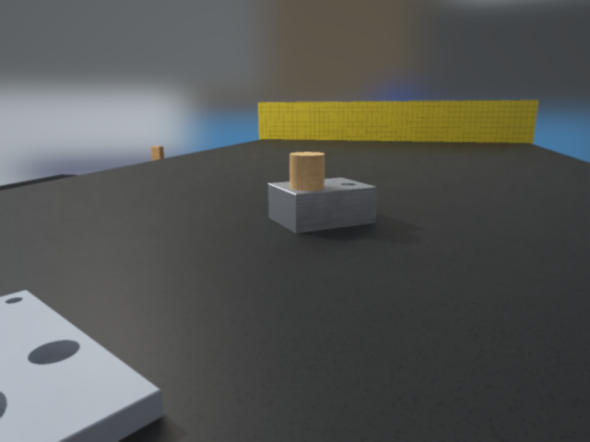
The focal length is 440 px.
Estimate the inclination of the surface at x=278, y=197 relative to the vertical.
About 0°.

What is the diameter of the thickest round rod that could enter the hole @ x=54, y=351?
About 2 cm.

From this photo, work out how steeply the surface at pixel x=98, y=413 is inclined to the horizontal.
About 0°.

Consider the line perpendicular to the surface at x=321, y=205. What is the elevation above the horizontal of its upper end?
About 0°.

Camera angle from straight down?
About 76°.

